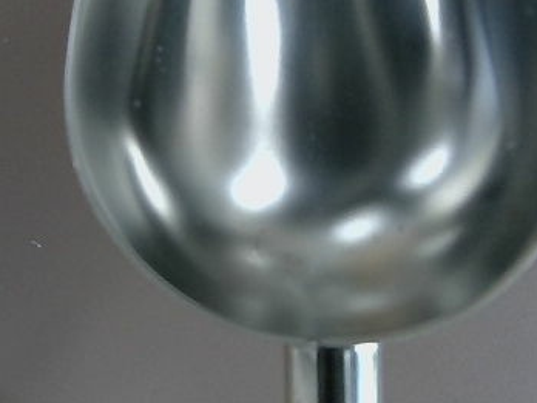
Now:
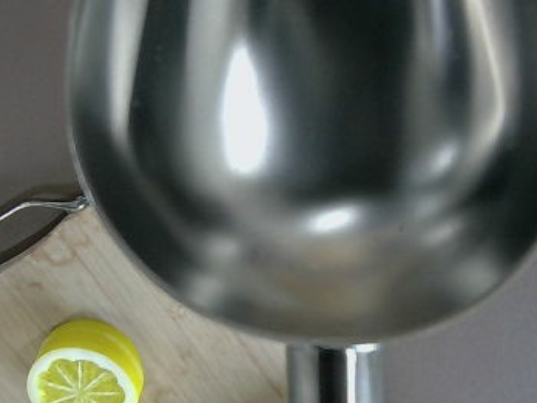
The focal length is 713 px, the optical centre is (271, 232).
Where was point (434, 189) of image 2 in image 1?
moved
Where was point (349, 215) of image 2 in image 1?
moved
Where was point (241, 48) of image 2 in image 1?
moved
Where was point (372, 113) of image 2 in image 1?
moved
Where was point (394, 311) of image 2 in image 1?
moved
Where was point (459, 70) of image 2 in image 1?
moved
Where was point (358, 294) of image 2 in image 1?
moved
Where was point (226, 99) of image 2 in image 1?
moved
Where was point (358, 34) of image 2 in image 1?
moved
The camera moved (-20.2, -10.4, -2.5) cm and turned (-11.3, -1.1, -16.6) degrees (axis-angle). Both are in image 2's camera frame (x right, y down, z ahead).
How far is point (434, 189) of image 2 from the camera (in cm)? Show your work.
Same point in image 1: it moved, so can't triangulate
Depth by eye ~ 12.5 cm
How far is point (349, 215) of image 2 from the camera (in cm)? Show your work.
Same point in image 1: it moved, so can't triangulate
Depth by eye ~ 12.3 cm
